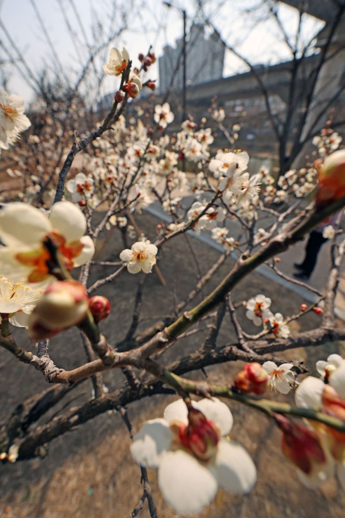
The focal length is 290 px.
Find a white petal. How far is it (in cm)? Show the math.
Location: (186, 482)
Edges: (164, 453), (203, 507)
Size in pixels = sqrt((203 - 164)**2 + (507 - 453)**2) = 67 px
Actual size ~ 1.2 cm
Distance = focal length * actual size / size in pixels = 290 * 1.2 / 67 = 5.2 cm
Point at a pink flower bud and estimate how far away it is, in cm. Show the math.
Location: (58, 309)
Edges: (30, 336), (83, 285)
Size in pixels = sqrt((83 - 30)**2 + (336 - 285)**2) = 74 px
Actual size ~ 1.1 cm
Distance = focal length * actual size / size in pixels = 290 * 1.1 / 74 = 4.3 cm
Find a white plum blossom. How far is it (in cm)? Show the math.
Location: (194, 455)
Edges: (147, 421), (246, 492)
Size in pixels = sqrt((246 - 147)**2 + (492 - 421)**2) = 122 px
Actual size ~ 2.4 cm
Distance = focal length * actual size / size in pixels = 290 * 2.4 / 122 = 5.7 cm
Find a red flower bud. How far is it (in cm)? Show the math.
Location: (300, 444)
Edges: (276, 414), (315, 464)
Size in pixels = sqrt((315 - 276)**2 + (464 - 414)**2) = 63 px
Actual size ~ 1.2 cm
Distance = focal length * actual size / size in pixels = 290 * 1.2 / 63 = 5.5 cm
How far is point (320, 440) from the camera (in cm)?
5.6
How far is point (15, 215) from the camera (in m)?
0.046
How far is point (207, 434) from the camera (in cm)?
5.7
